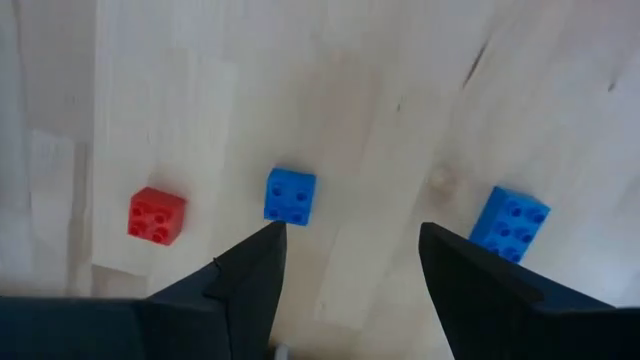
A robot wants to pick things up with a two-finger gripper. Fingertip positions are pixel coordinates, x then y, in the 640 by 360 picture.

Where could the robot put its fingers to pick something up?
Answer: [[126, 204], [195, 221]]

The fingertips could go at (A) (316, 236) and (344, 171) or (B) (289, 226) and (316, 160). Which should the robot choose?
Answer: B

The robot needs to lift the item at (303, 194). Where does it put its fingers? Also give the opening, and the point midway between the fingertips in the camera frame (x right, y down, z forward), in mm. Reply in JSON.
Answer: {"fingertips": [[253, 186], [328, 199]], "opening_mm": 55, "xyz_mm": [-23, 7, 234]}

